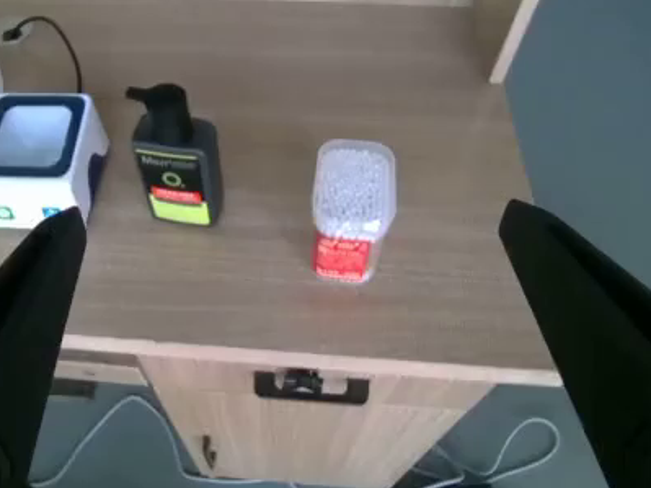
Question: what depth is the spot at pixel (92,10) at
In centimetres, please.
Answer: It's roughly 66.1 centimetres from the lens.

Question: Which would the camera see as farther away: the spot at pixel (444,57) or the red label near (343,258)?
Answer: The spot at pixel (444,57), I'd say.

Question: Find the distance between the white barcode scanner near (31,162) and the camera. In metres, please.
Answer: 0.422 metres or so.

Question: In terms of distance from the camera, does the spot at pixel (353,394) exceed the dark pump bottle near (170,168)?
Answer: Yes

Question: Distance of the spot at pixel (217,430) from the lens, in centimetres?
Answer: The spot at pixel (217,430) sits about 67.6 centimetres away.

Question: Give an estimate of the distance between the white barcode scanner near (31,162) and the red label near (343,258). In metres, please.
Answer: The distance is about 0.272 metres.

